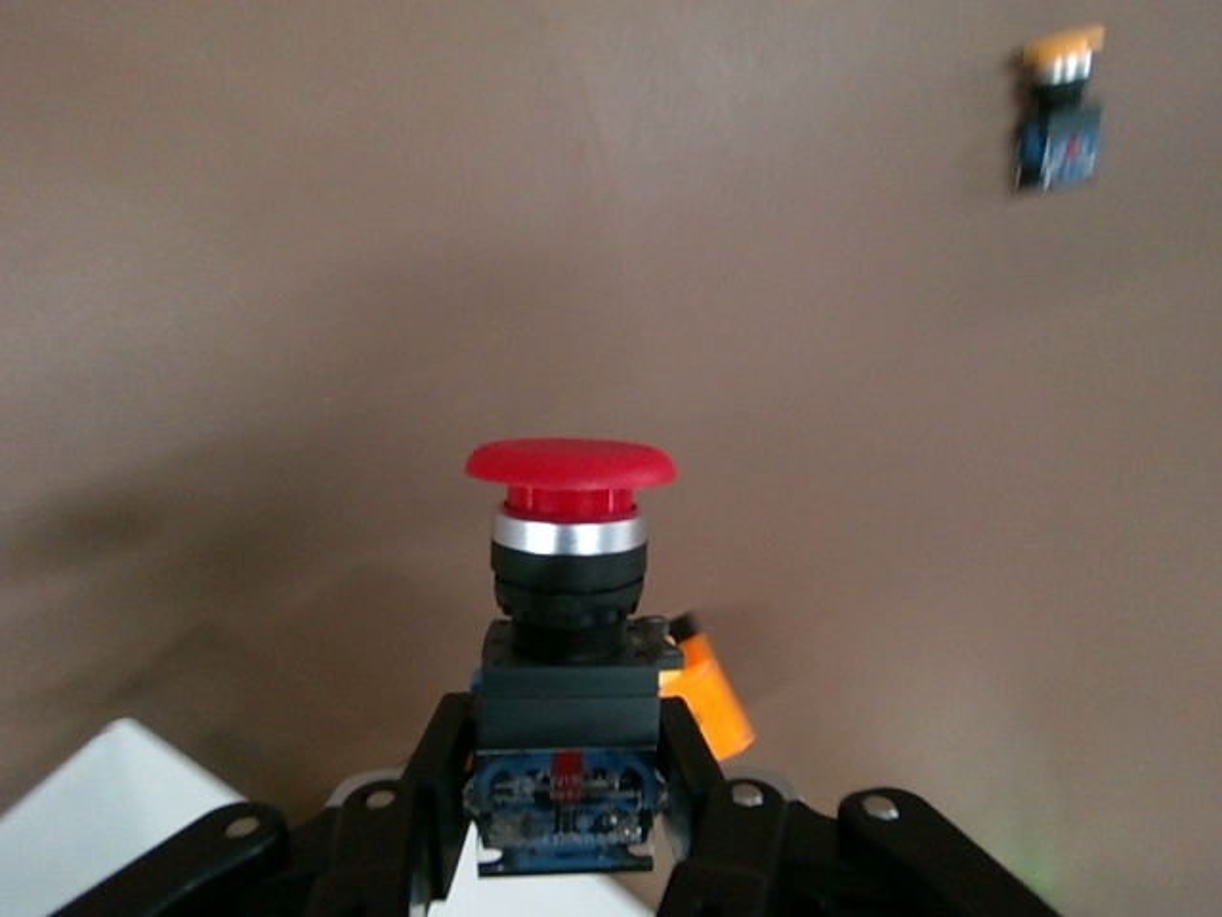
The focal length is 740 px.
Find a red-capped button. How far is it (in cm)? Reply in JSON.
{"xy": [558, 478], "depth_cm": 13.2}
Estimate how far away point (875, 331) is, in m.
0.479
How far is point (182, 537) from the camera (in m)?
0.481
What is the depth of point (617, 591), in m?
0.140
